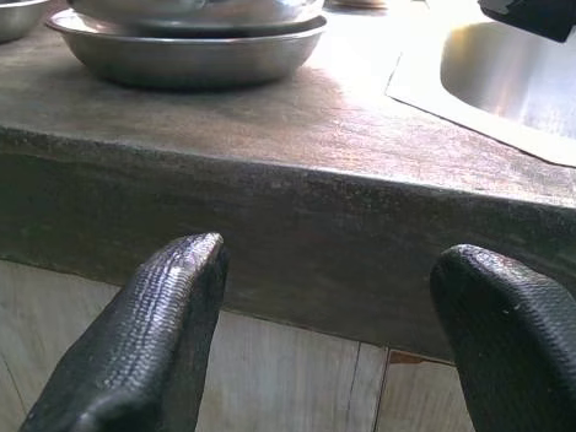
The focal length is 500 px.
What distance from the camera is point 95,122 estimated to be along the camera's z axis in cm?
22.3

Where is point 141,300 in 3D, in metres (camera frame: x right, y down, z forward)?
(-0.020, 0.012, 0.070)

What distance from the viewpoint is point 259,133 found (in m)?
0.215

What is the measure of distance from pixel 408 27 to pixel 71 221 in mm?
386

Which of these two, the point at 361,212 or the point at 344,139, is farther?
the point at 344,139

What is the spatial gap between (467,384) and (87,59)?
9.96 inches

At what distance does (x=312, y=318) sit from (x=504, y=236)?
0.087m

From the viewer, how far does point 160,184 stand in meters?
0.205

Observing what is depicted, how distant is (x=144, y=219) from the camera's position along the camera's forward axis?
8.50 inches

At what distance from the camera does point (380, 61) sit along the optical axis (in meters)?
0.346

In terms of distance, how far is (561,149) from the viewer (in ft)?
0.672

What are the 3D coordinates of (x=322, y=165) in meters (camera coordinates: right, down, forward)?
(0.013, -0.019, 0.187)

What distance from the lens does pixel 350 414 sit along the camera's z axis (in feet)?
0.902

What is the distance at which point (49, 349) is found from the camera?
33.3cm

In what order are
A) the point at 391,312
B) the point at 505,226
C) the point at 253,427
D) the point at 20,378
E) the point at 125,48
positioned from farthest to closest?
the point at 20,378 → the point at 253,427 → the point at 125,48 → the point at 391,312 → the point at 505,226

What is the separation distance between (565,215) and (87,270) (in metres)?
0.207

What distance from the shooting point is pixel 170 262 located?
82 millimetres

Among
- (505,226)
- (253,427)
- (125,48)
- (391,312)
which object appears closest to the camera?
(505,226)

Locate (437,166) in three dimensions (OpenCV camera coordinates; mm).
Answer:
(56, -19, 188)

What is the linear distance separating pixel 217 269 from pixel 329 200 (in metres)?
0.097

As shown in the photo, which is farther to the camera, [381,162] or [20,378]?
[20,378]

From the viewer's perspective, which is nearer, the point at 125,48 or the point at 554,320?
the point at 554,320

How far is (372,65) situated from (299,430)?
23.7 cm
